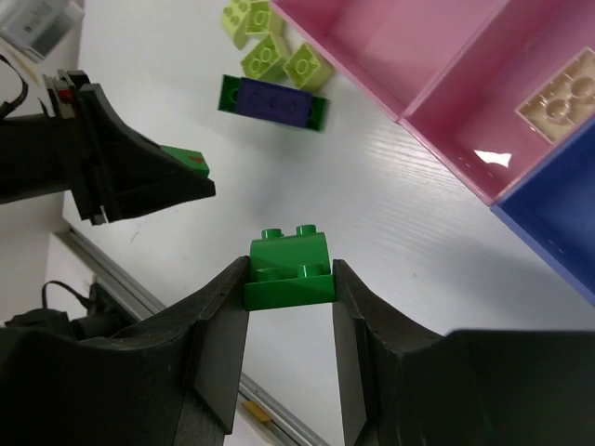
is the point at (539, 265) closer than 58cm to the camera Yes
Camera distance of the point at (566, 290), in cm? Approximately 23.7cm.
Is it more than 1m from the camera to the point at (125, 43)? No
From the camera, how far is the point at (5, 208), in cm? 65.4cm or so.
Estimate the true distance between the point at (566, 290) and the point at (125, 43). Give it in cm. I get 62.6cm.
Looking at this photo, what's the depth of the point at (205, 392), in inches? Estimated at 3.1in.
